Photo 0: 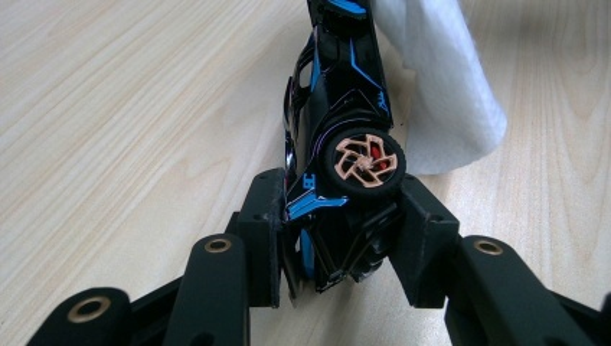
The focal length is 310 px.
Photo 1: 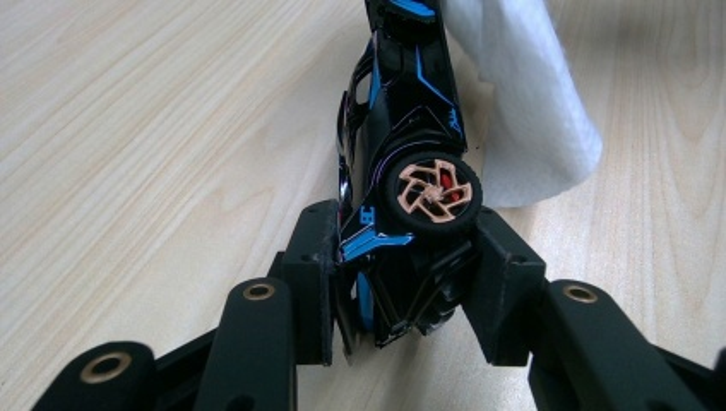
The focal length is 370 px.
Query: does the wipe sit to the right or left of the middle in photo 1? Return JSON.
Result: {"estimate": "right"}
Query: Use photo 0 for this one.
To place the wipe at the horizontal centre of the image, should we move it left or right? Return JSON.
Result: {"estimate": "left"}
